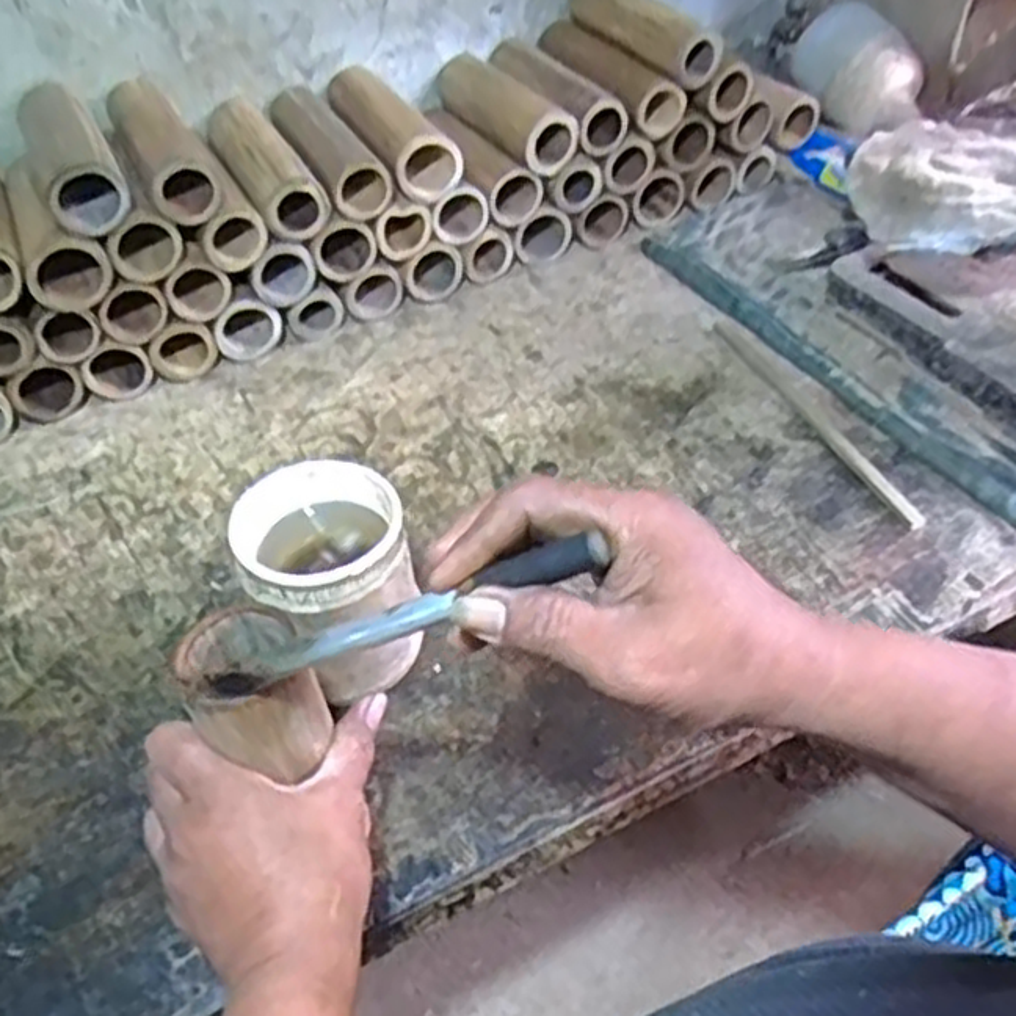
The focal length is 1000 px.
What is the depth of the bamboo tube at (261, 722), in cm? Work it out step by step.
Edge pixels: (214, 611), (298, 784)
Physical size: about 8.8 cm
Size in pixels = sqrt((298 - 214)^2 + (784 - 611)^2) = 192 px
Depth = focal length * physical size / size in pixels = 1000 * 8.8 / 192 = 45.8 cm
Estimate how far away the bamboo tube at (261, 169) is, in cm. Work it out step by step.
Edge pixels: (222, 103), (315, 235)
Physical size: about 13.8 cm
Size in pixels = sqrt((315 - 222)^2 + (235 - 103)^2) = 161 px
Depth = focal length * physical size / size in pixels = 1000 * 13.8 / 161 = 85.7 cm
